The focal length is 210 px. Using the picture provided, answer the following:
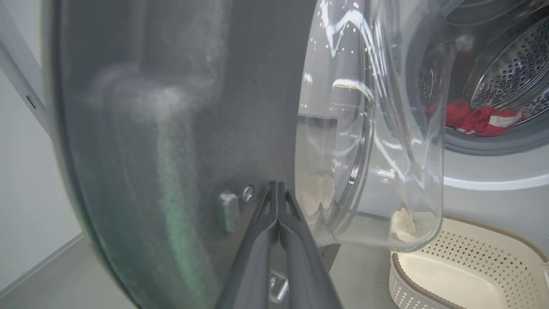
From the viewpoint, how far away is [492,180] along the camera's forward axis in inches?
16.38

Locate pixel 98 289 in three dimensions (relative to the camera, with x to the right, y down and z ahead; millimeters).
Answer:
(-497, 341, 564)

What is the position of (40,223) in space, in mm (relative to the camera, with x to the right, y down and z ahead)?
(-686, 165, 577)

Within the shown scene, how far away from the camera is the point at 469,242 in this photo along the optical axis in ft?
1.553

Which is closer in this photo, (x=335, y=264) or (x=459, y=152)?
(x=459, y=152)

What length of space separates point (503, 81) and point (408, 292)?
64.1 cm

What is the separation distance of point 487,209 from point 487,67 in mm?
419

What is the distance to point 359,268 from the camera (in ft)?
1.766

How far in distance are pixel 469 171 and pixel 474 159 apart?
0.029 m

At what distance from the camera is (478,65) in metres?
0.572

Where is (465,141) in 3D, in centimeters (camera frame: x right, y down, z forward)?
(38.1, -5.1, 40.5)

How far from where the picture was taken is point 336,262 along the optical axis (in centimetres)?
55.5

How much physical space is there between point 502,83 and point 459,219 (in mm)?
429

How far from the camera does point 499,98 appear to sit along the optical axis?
569 mm

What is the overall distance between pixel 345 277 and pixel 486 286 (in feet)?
1.057

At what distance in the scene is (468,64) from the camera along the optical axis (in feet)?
1.922

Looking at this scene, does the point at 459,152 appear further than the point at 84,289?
No

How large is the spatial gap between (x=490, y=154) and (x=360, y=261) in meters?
0.377

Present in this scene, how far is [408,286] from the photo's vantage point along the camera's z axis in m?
0.371

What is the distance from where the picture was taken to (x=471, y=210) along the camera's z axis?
1.496 feet
